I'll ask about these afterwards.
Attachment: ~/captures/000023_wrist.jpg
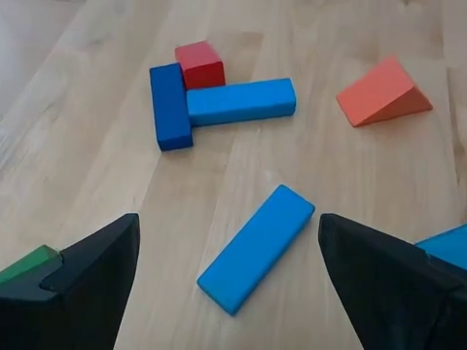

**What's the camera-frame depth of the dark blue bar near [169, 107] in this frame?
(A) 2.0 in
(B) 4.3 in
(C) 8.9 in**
C

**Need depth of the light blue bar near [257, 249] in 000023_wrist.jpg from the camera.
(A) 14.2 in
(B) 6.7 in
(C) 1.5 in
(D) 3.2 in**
B

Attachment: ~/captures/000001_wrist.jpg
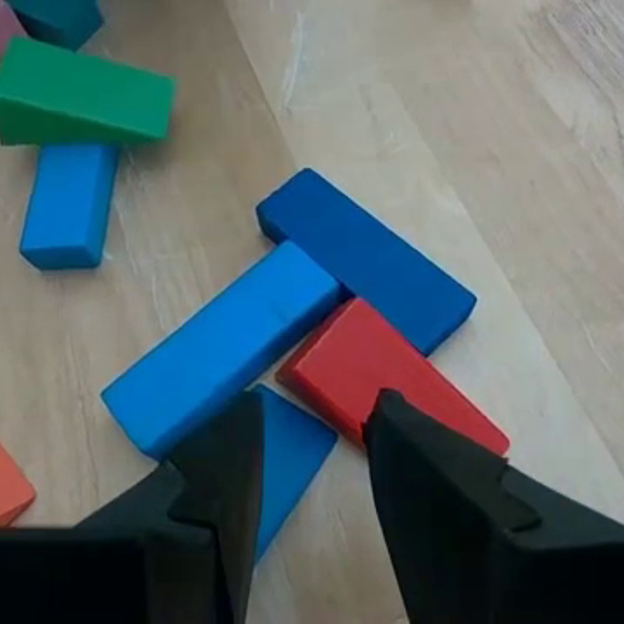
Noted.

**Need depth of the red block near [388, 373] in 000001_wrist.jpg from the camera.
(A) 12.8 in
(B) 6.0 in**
B

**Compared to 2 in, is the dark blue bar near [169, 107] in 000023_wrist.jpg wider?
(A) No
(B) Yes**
A

